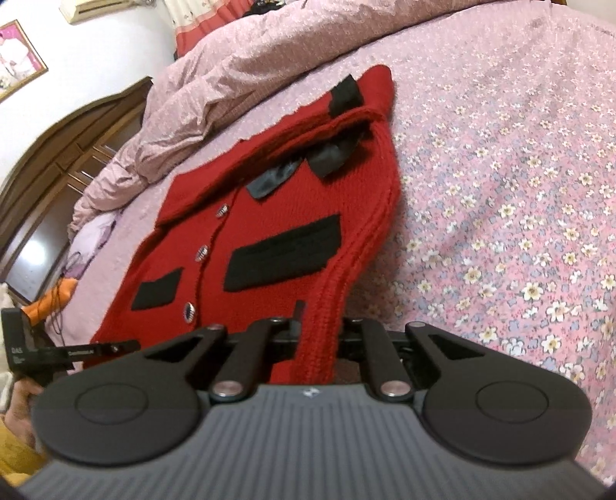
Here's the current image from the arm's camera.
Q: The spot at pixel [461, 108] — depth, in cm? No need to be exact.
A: Roughly 24 cm.
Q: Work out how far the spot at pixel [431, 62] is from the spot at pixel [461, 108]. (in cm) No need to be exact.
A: Roughly 17 cm.
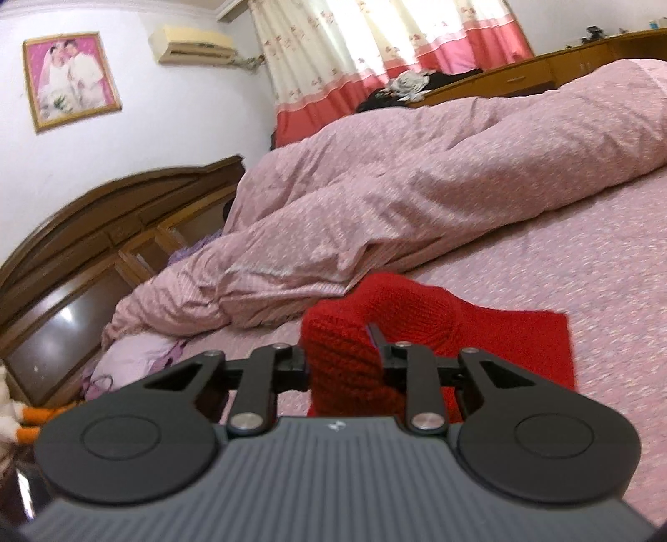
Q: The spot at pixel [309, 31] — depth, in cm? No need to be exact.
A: Roughly 217 cm.
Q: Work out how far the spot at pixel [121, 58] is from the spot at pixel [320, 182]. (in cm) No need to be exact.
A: Roughly 167 cm.
